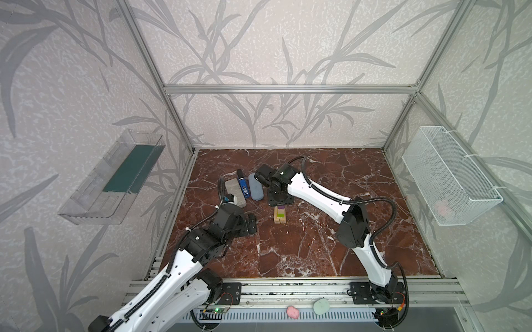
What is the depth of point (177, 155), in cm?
114.6
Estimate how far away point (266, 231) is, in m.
0.911
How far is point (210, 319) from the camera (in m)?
0.719
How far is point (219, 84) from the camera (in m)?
0.969
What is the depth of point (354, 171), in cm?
113.7
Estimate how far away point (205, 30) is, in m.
0.801
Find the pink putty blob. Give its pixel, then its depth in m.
(293, 313), 0.694 m
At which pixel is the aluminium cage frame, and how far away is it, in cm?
(523, 212), 56.2 cm
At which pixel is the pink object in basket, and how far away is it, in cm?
(440, 205), 77.1 cm
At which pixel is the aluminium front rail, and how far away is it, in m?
(298, 293), 0.766 m
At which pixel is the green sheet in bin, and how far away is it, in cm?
(135, 170), 65.7 cm
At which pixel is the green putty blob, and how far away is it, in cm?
(321, 306), 70.5 cm
